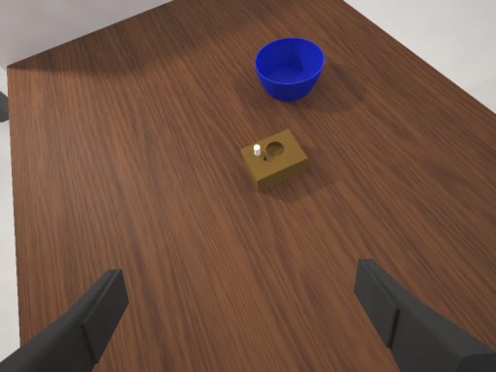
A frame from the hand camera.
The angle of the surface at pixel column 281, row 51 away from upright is 15°.
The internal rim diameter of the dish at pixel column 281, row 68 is 119 millimetres.
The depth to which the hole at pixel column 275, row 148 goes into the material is 10 millimetres.
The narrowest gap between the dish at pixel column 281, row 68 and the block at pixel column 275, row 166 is 80 millimetres.
